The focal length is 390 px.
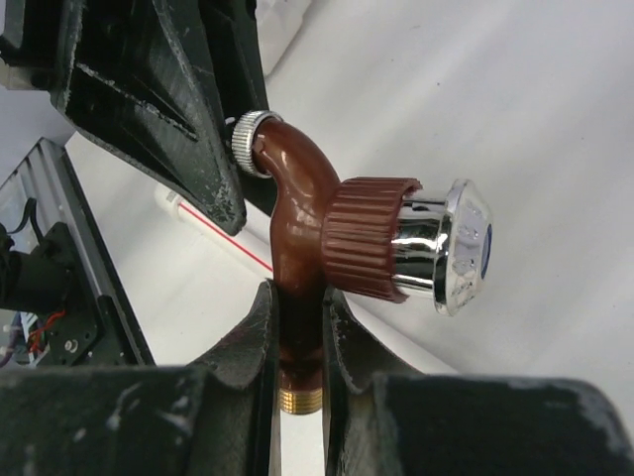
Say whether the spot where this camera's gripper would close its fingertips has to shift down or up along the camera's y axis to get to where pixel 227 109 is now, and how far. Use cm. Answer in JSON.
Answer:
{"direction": "up", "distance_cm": 7.1}

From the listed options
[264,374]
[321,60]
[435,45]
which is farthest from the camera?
[321,60]

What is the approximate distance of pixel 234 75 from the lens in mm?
147

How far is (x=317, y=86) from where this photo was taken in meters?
0.373

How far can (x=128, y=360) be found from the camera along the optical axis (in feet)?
1.226

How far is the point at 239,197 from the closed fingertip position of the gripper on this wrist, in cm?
4.4

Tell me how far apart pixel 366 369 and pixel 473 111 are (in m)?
0.270

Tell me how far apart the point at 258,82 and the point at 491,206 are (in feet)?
0.597

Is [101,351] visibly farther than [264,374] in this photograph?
Yes

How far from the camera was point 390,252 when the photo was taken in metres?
0.105

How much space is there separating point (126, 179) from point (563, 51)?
0.463 metres

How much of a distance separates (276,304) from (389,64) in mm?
291

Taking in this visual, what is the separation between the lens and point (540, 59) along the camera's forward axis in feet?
0.911

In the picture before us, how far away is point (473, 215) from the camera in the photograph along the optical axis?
10.7cm

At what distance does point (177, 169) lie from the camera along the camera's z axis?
148 mm

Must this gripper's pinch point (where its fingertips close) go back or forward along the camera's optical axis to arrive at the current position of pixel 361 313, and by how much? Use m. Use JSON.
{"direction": "forward", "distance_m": 0.125}

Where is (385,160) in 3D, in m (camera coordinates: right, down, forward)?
(0.055, -0.065, 0.312)

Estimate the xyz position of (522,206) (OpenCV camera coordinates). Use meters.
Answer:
(0.135, -0.023, 0.253)

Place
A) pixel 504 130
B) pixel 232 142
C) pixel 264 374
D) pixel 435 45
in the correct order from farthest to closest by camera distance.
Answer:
pixel 435 45 → pixel 504 130 → pixel 232 142 → pixel 264 374

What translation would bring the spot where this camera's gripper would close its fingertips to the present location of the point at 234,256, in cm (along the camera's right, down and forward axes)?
(-7.0, -0.7, 19.9)

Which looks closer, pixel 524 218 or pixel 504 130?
pixel 524 218

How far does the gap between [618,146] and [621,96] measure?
35mm

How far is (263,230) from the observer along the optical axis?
0.348 m

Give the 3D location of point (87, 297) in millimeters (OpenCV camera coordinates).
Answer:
(-249, 61, 417)

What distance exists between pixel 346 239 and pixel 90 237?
467 mm

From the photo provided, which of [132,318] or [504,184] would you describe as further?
[132,318]

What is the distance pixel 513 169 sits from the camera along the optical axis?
26.2 cm
